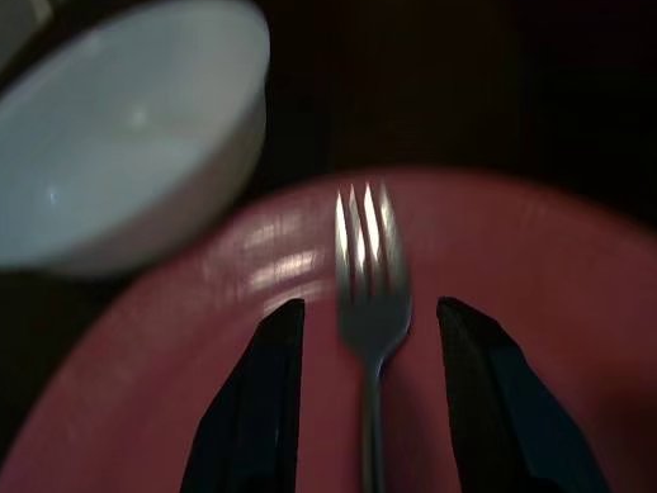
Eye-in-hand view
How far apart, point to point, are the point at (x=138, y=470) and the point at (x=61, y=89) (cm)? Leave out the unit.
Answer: 17.8
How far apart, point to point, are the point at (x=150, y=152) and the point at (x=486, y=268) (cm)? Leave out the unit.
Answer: 17.6
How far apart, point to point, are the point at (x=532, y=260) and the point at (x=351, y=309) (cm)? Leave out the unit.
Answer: 5.2
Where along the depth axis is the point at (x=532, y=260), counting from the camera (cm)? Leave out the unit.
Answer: 14.1
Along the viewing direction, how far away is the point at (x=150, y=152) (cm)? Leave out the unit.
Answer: 25.0
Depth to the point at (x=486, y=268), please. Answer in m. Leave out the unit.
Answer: 0.147
